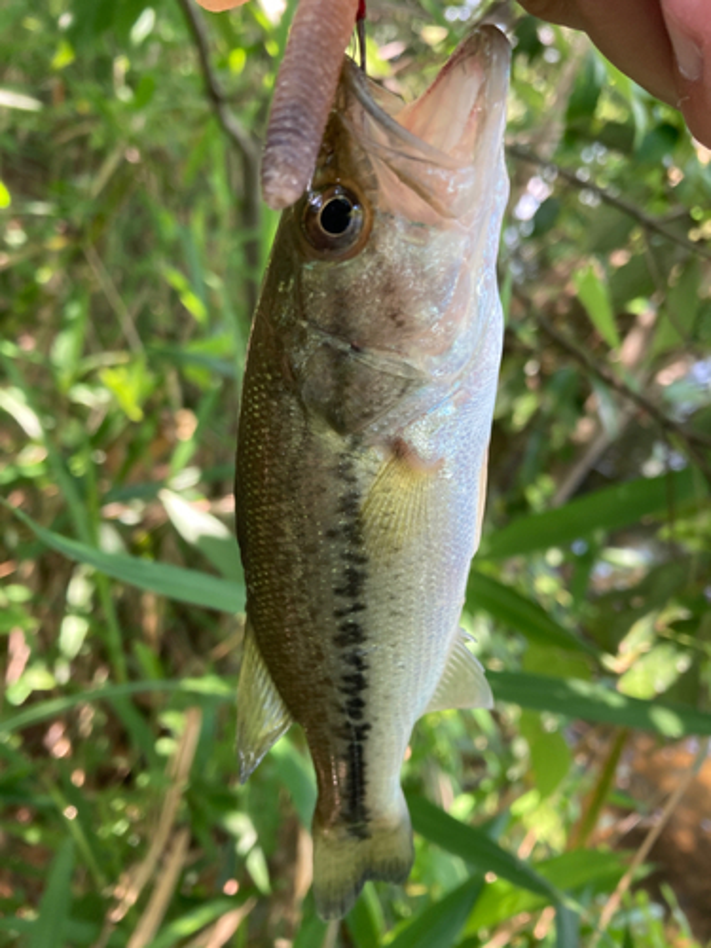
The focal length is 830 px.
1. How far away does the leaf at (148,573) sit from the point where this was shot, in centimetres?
25.6 cm.
